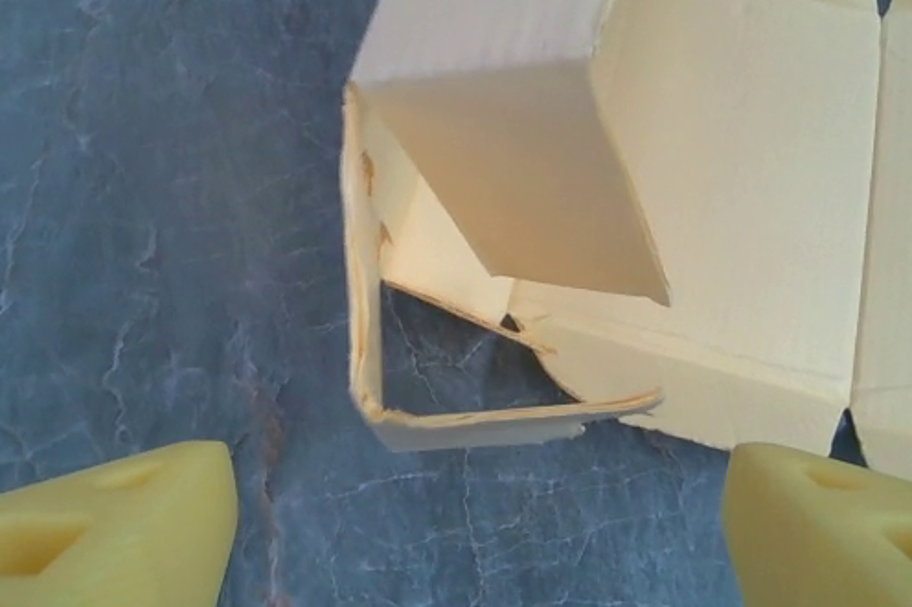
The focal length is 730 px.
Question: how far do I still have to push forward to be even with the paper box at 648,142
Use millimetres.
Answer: Around 151 millimetres.

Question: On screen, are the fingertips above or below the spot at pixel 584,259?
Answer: Below.

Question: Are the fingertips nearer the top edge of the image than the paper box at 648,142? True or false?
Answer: False.

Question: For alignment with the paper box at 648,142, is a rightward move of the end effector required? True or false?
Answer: True.

